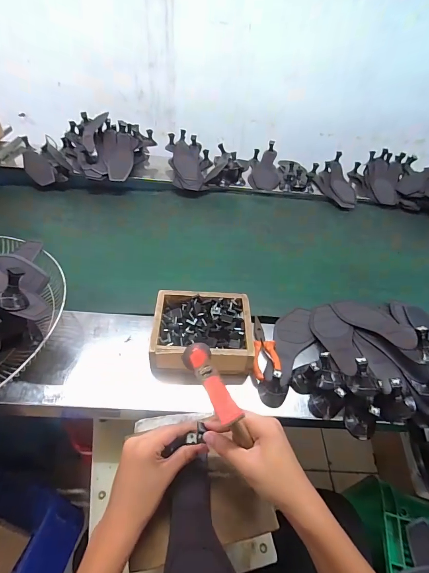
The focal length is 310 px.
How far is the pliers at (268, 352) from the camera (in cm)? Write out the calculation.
Opposite edges: (257, 316), (257, 381)
Physical size across the line of sight: about 12.5 cm
Size in the image = 381 - 316 = 65 px
Depth = focal length * physical size / size in the image = 310 * 12.5 / 65 = 59.6 cm
